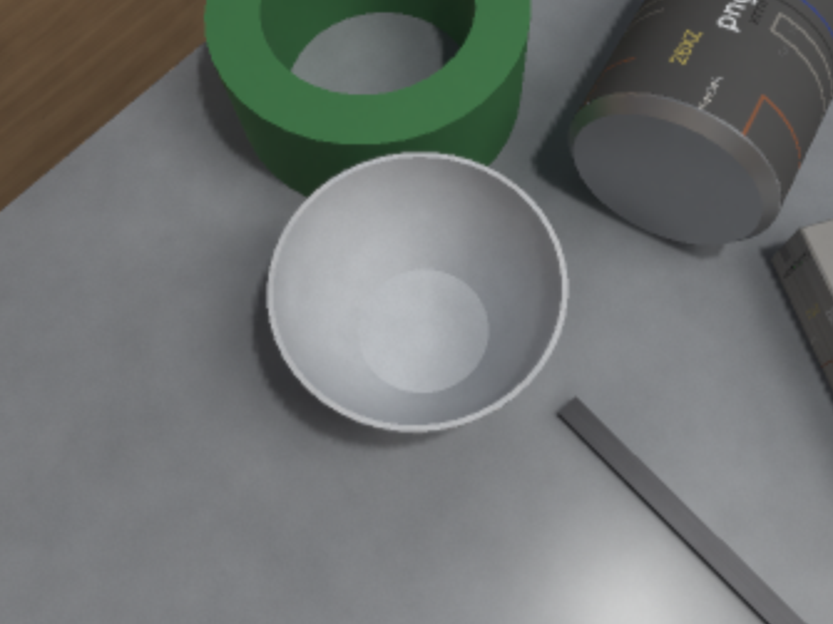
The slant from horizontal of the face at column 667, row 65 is 24 deg.
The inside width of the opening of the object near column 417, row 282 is 8.7 centimetres.
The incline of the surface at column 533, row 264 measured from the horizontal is 68 deg.
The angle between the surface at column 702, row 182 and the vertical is 0 deg.
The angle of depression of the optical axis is 70 deg.
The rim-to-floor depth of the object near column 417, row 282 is 4.4 centimetres.
